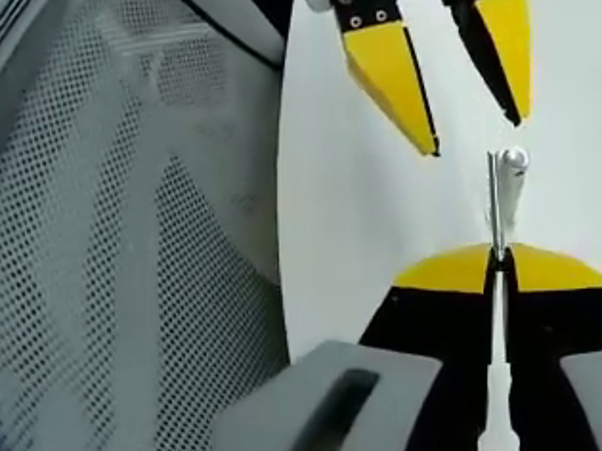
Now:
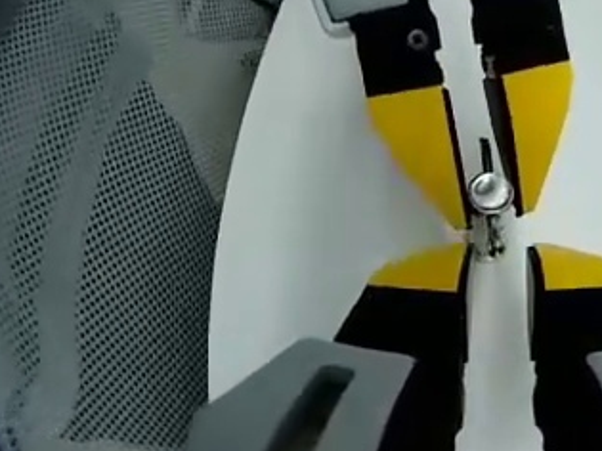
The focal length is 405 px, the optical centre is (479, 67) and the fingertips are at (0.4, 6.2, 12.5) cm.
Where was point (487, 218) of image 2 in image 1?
[513, 178]
